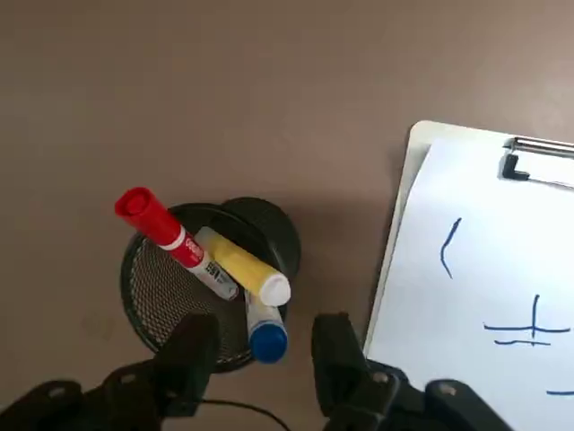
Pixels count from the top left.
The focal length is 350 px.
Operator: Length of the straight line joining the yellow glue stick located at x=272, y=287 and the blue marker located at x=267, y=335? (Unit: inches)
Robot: 0.9 inches
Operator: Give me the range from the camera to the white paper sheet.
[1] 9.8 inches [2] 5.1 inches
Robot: 1
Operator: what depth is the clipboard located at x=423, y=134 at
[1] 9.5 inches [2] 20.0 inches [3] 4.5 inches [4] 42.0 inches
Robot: 1
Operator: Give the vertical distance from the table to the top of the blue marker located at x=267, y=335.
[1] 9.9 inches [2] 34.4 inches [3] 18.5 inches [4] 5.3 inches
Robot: 4
